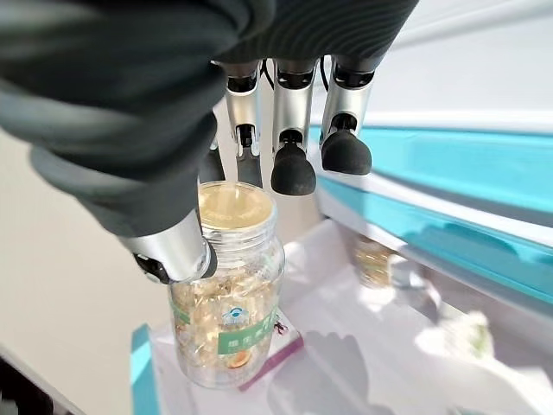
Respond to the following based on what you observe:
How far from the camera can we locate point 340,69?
89 mm

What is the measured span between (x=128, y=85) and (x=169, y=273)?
0.047 m

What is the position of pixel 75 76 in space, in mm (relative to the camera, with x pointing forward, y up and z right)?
(32, 16, -23)

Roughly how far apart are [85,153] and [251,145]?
0.314ft

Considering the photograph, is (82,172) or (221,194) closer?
(82,172)

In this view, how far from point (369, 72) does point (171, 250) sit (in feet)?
0.272

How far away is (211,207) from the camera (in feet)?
0.339

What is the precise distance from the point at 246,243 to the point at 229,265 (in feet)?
0.035

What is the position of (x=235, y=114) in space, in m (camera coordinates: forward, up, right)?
(0.112, 0.040, -0.016)

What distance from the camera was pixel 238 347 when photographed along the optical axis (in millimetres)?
117

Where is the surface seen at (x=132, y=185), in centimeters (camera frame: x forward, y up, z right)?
(4.2, 0.4, -2.2)

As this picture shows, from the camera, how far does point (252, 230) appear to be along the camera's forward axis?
9.8 cm

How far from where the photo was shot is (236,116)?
0.113m

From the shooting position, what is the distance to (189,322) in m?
0.111

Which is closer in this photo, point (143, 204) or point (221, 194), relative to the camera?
point (143, 204)

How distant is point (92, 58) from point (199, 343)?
4.49 inches

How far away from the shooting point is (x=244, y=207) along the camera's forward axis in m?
0.105

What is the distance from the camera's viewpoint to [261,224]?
99 millimetres

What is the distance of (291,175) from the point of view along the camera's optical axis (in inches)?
4.20

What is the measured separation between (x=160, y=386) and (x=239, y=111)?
30.7 centimetres
